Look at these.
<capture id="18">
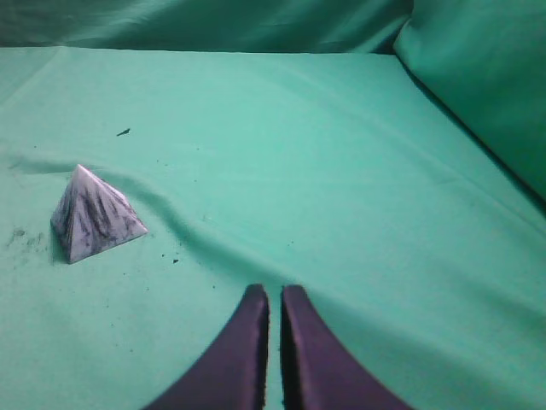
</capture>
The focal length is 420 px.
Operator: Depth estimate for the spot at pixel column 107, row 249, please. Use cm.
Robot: about 32.5 cm
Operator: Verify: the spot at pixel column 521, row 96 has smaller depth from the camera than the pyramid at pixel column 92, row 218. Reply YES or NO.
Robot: NO
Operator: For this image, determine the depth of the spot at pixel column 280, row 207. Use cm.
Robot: about 36.5 cm
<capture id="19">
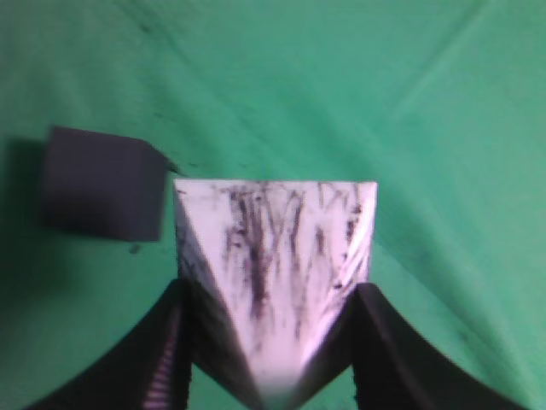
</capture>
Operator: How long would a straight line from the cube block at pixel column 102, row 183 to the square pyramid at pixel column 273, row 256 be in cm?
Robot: about 15.2 cm
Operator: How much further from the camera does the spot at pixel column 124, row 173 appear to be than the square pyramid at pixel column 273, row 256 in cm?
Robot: about 12.2 cm
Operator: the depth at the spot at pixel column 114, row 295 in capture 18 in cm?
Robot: about 29.0 cm
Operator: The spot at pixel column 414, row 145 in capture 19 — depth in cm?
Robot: about 32.0 cm
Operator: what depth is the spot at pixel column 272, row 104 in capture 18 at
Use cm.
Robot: about 52.3 cm
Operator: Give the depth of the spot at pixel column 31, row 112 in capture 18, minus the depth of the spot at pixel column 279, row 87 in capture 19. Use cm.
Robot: 17.8 cm
